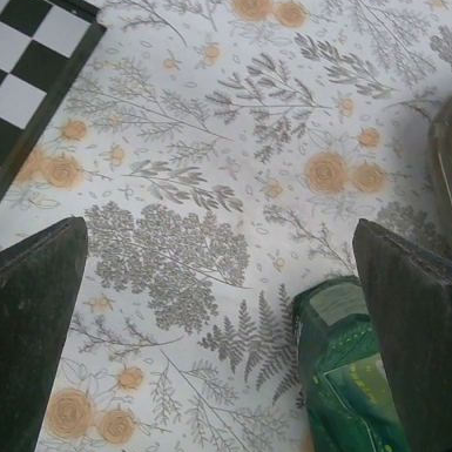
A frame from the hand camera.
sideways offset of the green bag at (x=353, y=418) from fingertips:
7.9cm to the right
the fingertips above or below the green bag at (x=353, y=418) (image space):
above
